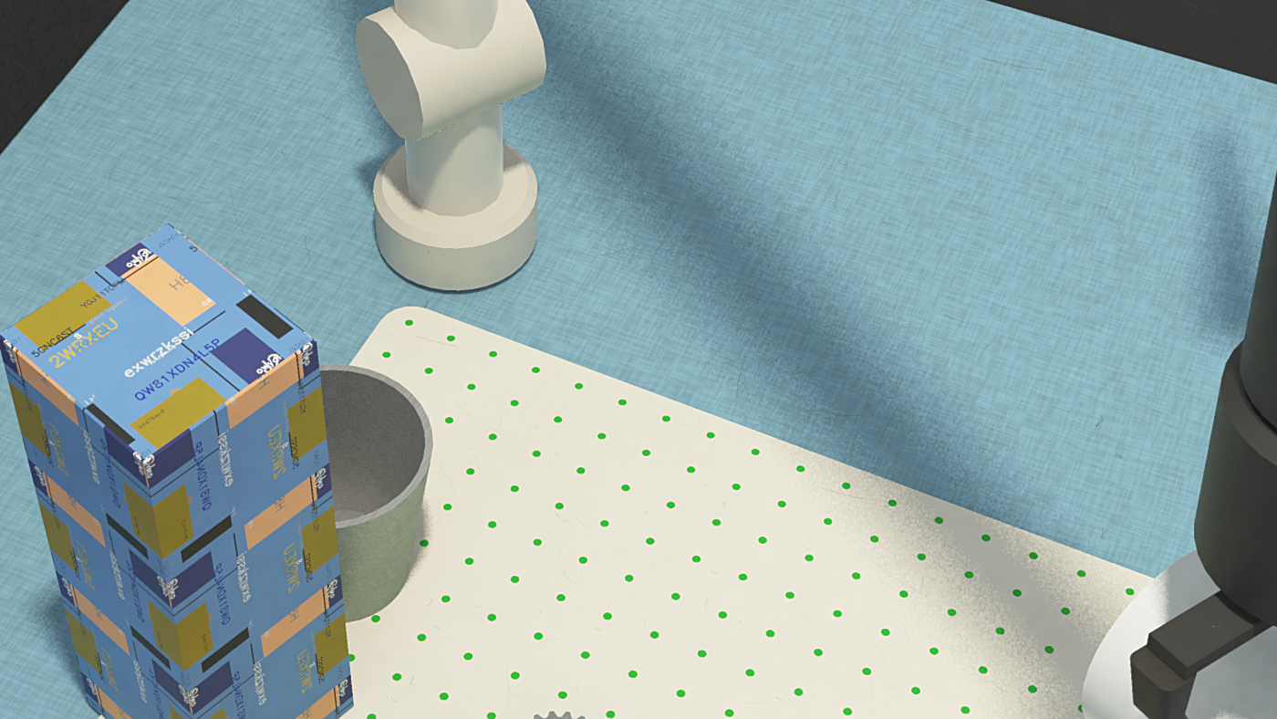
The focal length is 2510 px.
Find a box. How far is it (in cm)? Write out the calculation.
Position in the image: (184, 490)
Edges: (36, 493), (328, 463)
Apparent size = sqrt((328 - 36)^2 + (493 - 463)^2) = 294 px
Actual size: about 10.2 cm
Depth = focal length * actual size / apparent size = 2510 * 10.2 / 294 = 87.1 cm
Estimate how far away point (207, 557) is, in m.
0.827
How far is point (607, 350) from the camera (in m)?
1.092
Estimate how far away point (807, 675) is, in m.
0.982
